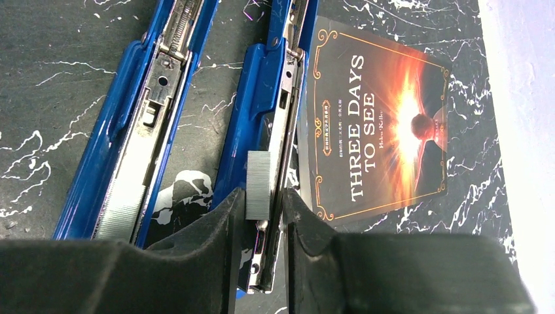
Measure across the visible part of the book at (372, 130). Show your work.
True size ≈ 14.3 cm
Edges: (370, 216), (376, 36)
Apparent size = √((376 - 370)² + (216 - 36)²) = 180 px
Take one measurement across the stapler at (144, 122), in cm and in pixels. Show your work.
True size ≈ 3.5 cm
Edges: (101, 109), (175, 131)
Apparent size = √((175 - 101)² + (131 - 109)²) = 77 px
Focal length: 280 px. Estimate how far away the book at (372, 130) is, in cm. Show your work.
Distance from the camera = focal length · true size / apparent size = 280 · 14.3 / 180 = 22.2 cm
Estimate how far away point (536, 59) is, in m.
0.415
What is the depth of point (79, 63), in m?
0.125
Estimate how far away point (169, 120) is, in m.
0.122
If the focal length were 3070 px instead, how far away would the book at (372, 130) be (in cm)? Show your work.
Distance from the camera = focal length · true size / apparent size = 3070 · 14.3 / 180 = 243.9 cm
